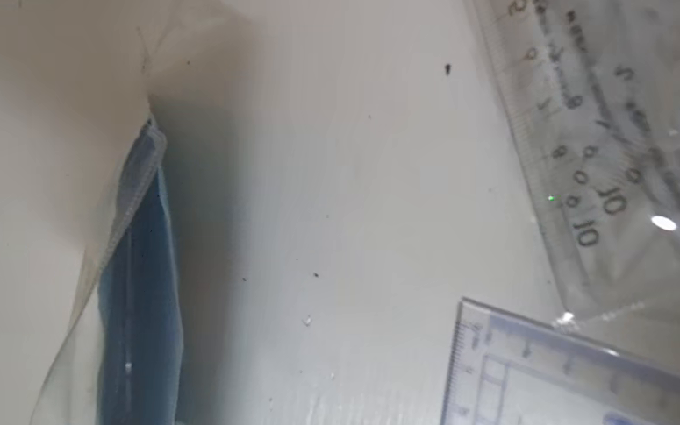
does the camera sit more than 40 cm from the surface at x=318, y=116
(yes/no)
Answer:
no
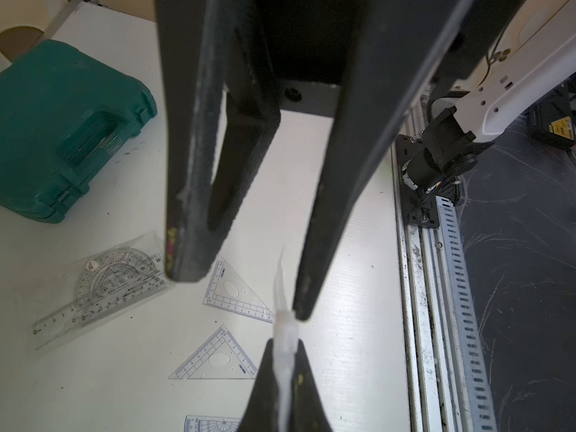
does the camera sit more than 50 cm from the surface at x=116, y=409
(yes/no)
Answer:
no
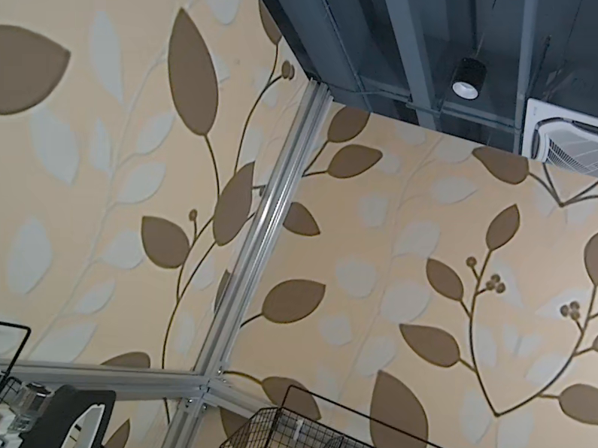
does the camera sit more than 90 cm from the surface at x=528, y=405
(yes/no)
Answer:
no
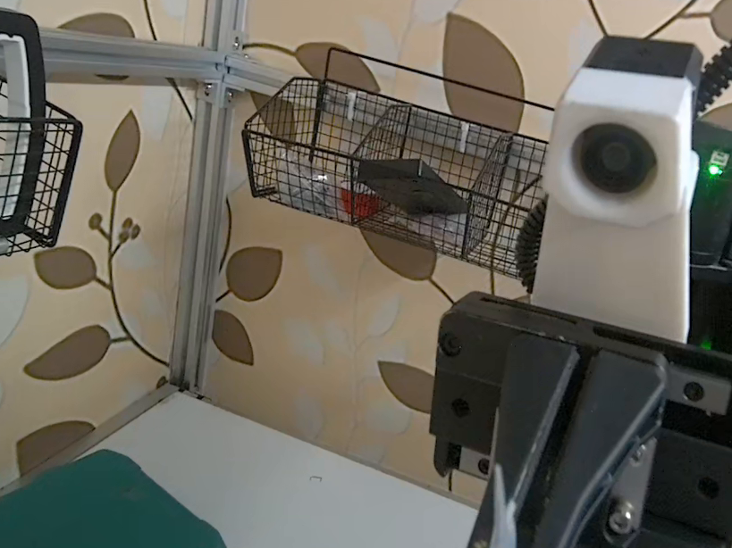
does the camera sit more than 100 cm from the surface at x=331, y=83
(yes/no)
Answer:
no
